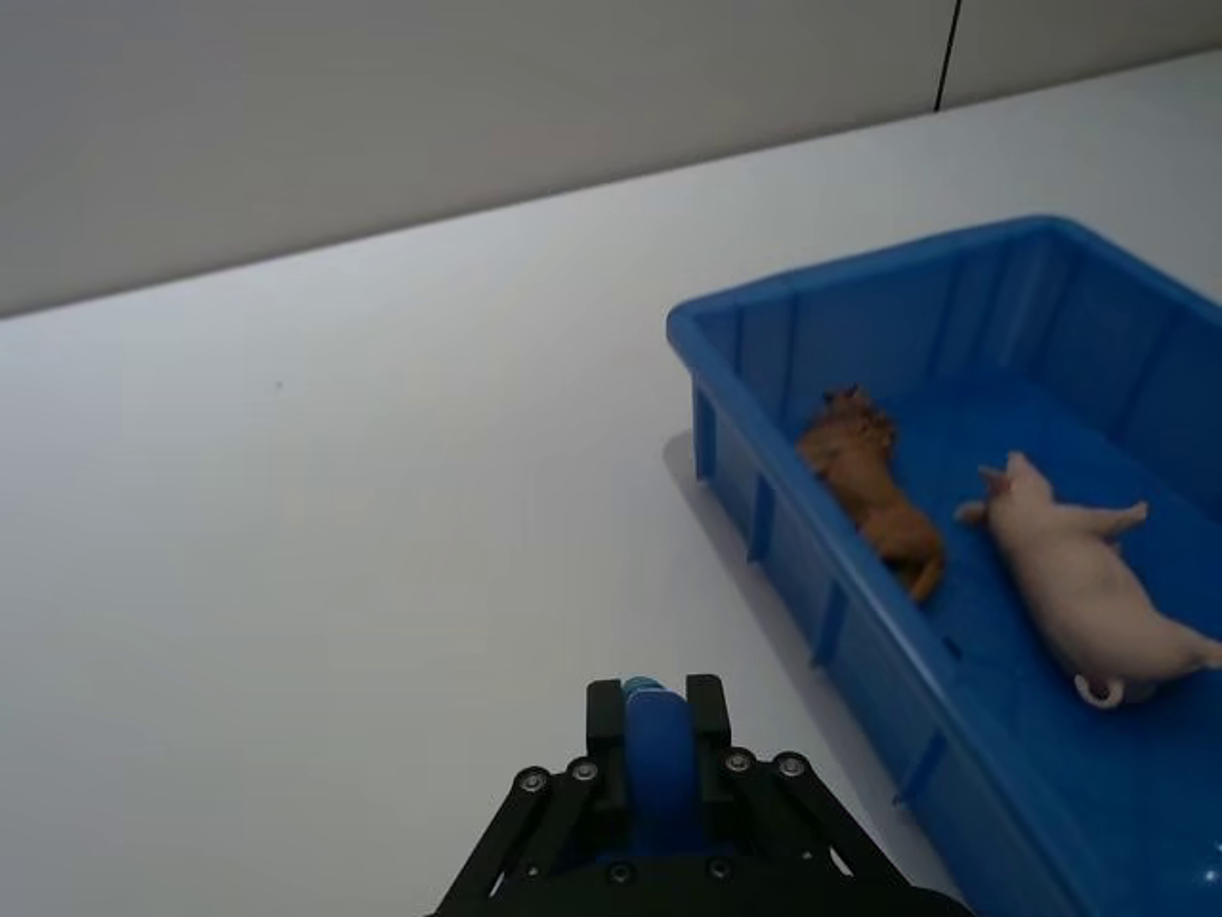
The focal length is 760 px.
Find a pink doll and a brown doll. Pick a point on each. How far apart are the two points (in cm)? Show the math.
Pink doll: at (1079, 583), depth ~ 22.5 cm
Brown doll: at (869, 493), depth ~ 25.2 cm
Offset in the image plane ~ 6.0 cm
Depth offset = 25.2 - 22.5 = 2.7 cm
Straight-line distance = sqrt(offset in the image plane**2 + depth offset**2) = sqrt(6.0**2 + 2.7**2) = 6.6 cm
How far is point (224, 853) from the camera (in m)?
0.210
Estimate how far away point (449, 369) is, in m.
0.366
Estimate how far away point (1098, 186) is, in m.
0.480
